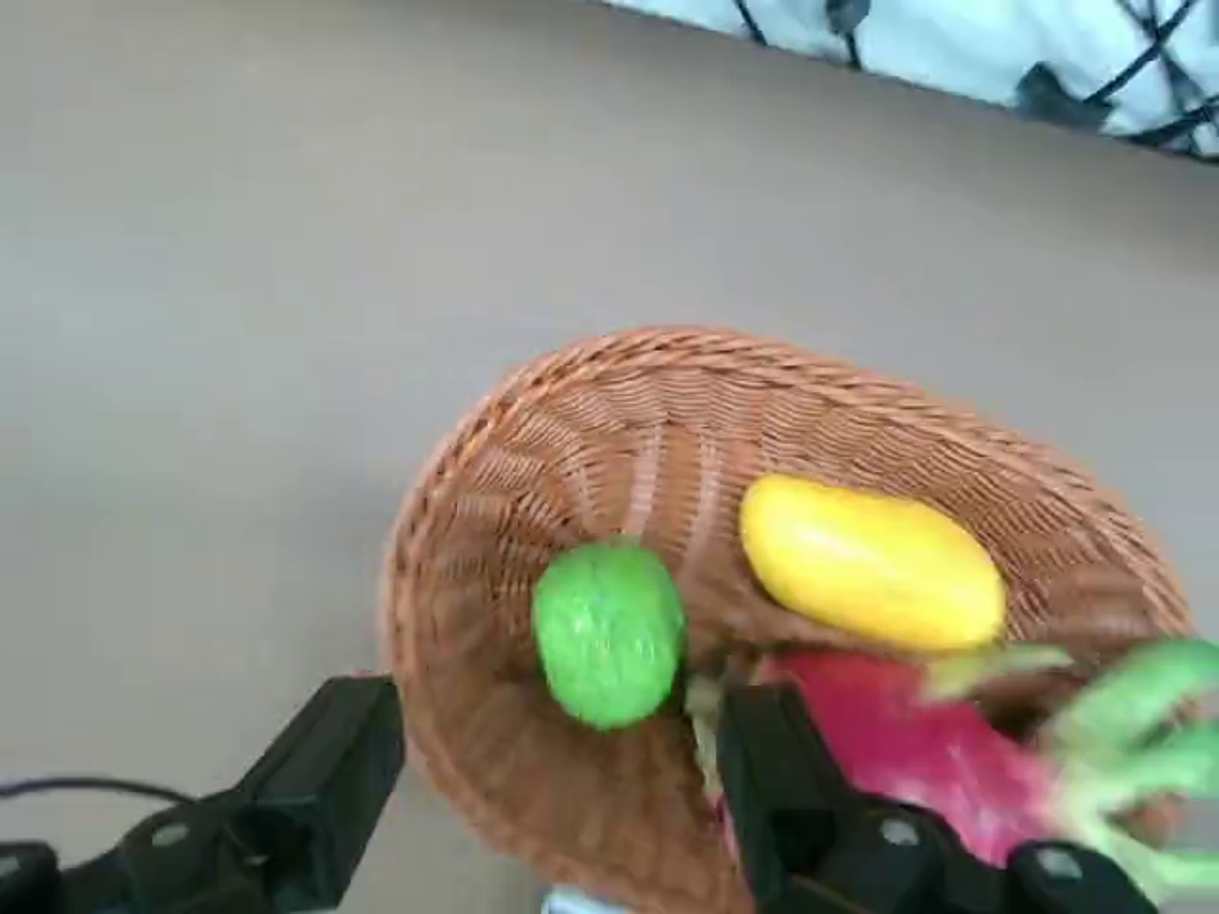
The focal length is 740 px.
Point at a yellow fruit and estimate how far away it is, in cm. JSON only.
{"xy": [879, 566], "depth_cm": 30.4}
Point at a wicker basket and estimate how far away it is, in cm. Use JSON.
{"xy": [637, 433], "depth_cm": 35.8}
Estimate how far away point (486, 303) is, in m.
0.37
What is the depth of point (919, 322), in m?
0.37
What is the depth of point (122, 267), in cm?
37.4
